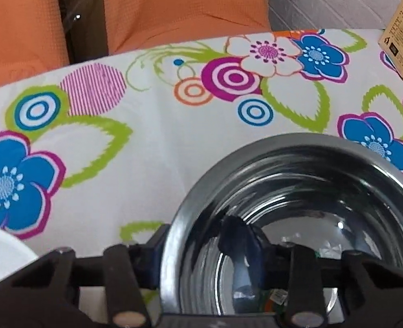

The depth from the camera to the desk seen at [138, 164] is 0.19 meters.
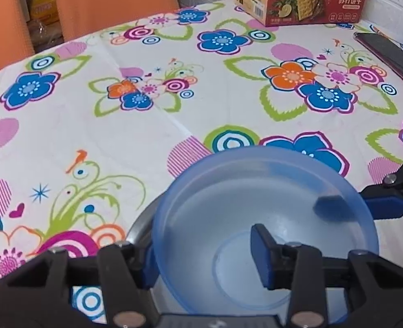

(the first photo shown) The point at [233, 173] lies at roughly 0.14 meters from the camera.
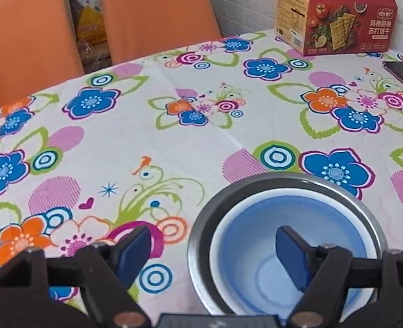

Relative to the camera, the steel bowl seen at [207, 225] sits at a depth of 0.21 meters.
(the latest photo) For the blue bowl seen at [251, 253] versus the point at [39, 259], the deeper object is the blue bowl seen at [251, 253].
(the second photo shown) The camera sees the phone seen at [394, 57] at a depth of 0.40 meters.
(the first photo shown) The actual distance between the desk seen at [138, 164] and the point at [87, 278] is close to 0.11 meters.
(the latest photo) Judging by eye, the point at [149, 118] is 0.38 meters from the camera.
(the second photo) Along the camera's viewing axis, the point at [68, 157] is 0.27 meters out.
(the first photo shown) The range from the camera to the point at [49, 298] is 0.07 meters.
